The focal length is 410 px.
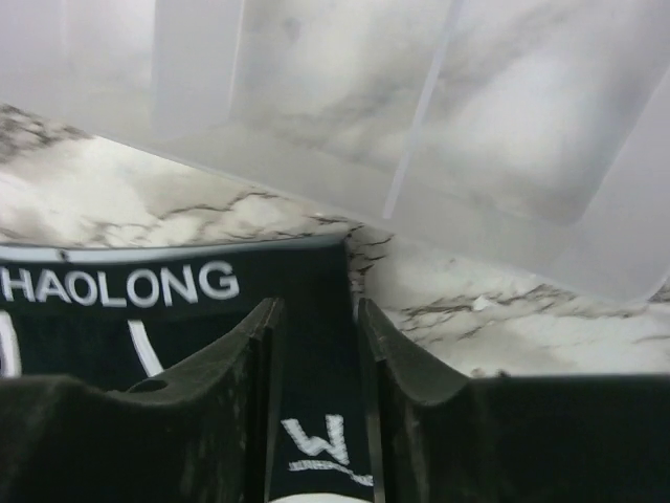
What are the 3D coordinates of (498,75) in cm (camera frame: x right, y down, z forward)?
(5.6, -6.2, 14.2)

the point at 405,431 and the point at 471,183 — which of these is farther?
the point at 471,183

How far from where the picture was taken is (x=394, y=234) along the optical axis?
17.3cm

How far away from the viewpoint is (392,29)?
0.142 m

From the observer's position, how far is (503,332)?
181mm

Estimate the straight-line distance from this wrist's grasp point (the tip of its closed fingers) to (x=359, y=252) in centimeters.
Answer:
4.0

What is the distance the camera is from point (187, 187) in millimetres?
183

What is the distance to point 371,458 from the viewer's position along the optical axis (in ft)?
0.689

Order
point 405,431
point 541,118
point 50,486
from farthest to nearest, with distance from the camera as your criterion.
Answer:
point 541,118 → point 405,431 → point 50,486

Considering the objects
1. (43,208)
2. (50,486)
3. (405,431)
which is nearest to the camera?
(50,486)

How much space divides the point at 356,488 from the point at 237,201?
0.172 m

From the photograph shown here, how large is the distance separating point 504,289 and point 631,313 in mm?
52

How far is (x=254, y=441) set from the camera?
109 millimetres

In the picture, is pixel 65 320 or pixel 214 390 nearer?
pixel 214 390

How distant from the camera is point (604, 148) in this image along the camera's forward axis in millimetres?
144

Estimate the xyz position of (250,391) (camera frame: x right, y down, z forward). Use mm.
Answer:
(-22, 35, 105)

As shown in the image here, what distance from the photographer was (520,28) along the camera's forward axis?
0.444ft

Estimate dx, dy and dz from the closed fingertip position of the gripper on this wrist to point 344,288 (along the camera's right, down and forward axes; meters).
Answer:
(0.009, -0.004, 0.033)

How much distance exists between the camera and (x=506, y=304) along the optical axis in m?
0.176

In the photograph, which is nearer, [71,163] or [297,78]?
[297,78]

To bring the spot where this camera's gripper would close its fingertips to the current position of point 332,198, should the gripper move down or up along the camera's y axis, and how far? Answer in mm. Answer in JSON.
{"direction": "up", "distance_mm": 43}

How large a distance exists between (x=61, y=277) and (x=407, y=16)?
0.207 meters

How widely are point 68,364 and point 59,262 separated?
0.199 ft

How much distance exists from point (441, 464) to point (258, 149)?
0.470 feet

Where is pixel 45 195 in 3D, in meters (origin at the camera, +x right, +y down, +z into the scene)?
(-0.145, -0.029, 0.201)

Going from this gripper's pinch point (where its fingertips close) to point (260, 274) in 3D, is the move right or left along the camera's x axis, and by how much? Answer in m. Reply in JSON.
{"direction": "left", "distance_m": 0.029}

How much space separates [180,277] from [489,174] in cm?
14.4
